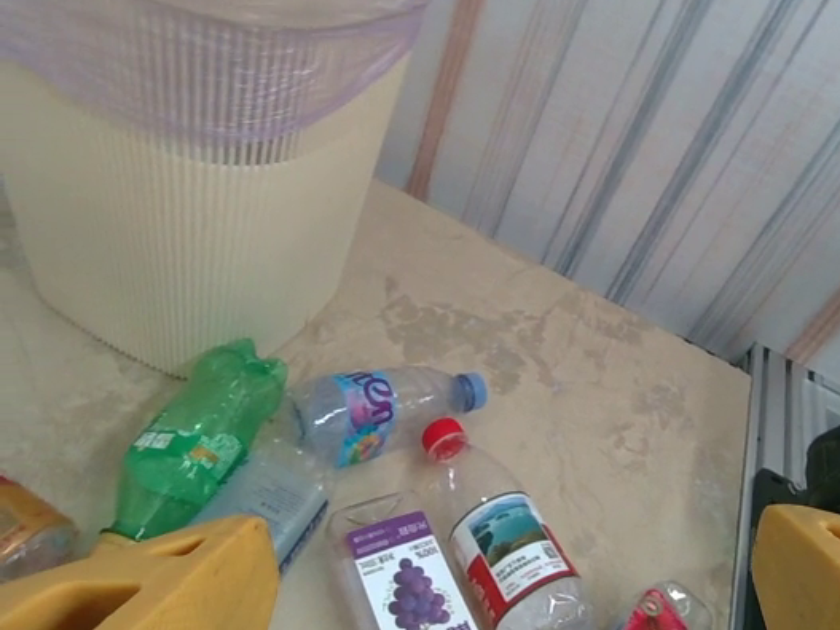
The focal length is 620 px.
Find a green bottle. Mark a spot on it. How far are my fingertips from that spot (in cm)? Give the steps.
Where the fingertips would meet: at (509, 537), depth ≈ 9.4 cm
Green bottle: at (176, 466), depth ≈ 36.0 cm
Forward = object depth - fingertip depth = 36.0 - 9.4 = 26.6 cm
Right of the fingertips ≈ -19.2 cm
Down from the fingertips ≈ 5.7 cm
Total distance = sqrt(forward^2 + right^2 + down^2) = sqrt(26.6^2 + (-19.2)^2 + 5.7^2) = 33.3 cm
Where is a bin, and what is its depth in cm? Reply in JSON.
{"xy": [200, 90], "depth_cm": 30.6}
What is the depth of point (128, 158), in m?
0.337
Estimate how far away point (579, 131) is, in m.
0.716
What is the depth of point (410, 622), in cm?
35.0
